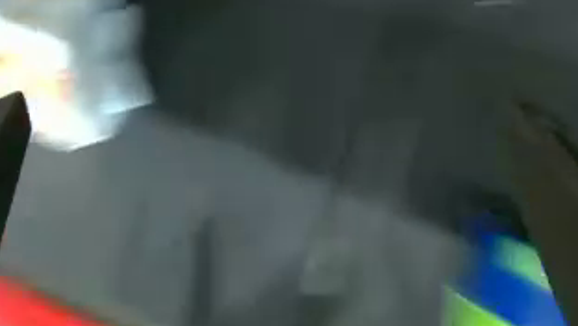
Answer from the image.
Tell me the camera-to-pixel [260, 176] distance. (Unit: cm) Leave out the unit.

39.5

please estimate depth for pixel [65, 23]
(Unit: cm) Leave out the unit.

31.0

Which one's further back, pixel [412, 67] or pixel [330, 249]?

pixel [412, 67]

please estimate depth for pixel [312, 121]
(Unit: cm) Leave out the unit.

41.6

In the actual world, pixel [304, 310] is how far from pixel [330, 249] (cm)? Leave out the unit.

4.1

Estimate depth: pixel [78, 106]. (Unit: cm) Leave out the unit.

35.6

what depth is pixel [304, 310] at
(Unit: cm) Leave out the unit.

35.8

